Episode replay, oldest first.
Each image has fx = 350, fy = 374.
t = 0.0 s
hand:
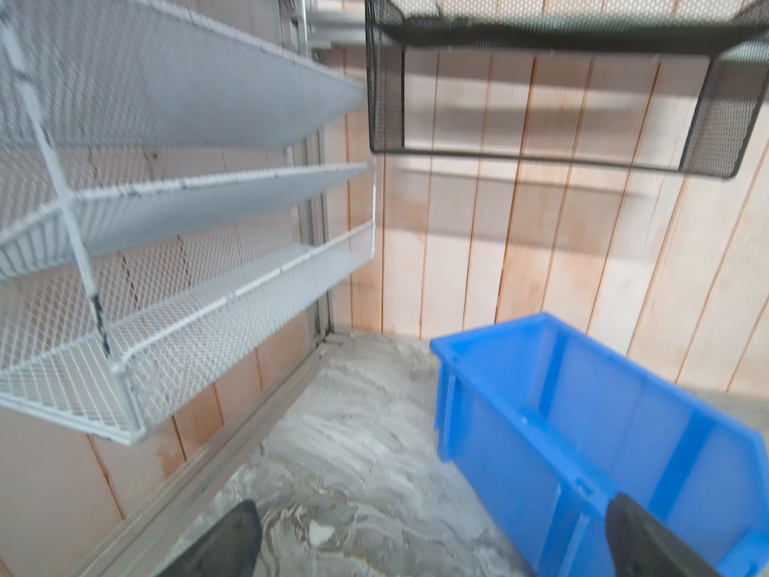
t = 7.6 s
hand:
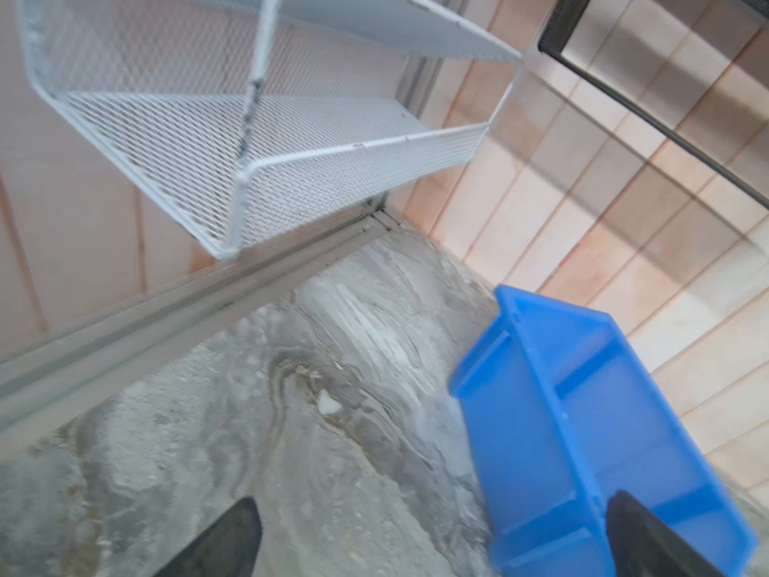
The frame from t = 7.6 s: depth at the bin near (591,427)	36.1cm.
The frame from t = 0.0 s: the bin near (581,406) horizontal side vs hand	Right.
